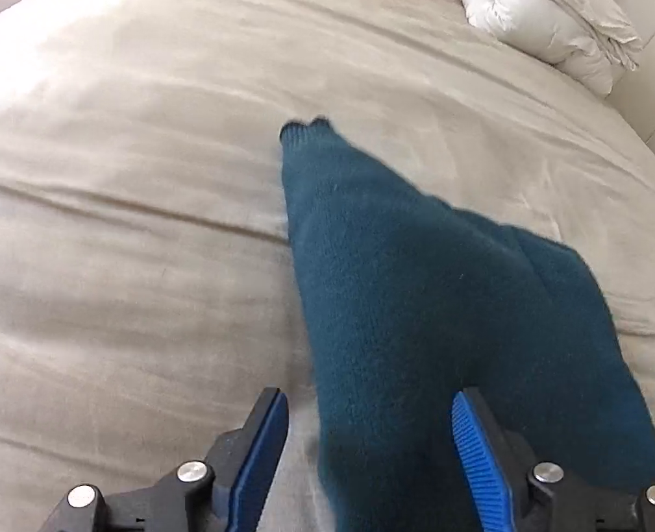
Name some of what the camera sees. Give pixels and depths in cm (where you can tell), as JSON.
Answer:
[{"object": "beige bedspread", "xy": [65, 246], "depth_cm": 20.3}, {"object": "teal knit garment", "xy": [435, 337]}]

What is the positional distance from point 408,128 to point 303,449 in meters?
0.367

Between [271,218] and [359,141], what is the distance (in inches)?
5.94

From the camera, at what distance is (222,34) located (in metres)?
0.457

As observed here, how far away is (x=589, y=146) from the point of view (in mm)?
700

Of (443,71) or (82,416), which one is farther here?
(443,71)

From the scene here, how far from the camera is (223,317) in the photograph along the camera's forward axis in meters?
0.217

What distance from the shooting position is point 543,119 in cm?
68.5

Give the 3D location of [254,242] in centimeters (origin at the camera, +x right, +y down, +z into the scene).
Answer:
(-4.7, -1.5, 25.5)

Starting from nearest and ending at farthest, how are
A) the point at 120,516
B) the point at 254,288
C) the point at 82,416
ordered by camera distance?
the point at 120,516, the point at 82,416, the point at 254,288

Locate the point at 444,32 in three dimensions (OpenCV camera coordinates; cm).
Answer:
(28.7, -61.3, 87.5)

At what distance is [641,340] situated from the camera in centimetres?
34.6

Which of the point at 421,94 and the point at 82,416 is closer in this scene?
the point at 82,416

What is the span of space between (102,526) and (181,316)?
6.11 inches

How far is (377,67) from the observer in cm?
52.9

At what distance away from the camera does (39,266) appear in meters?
0.189

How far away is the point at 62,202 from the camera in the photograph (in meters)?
0.221

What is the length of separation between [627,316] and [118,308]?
0.488 m
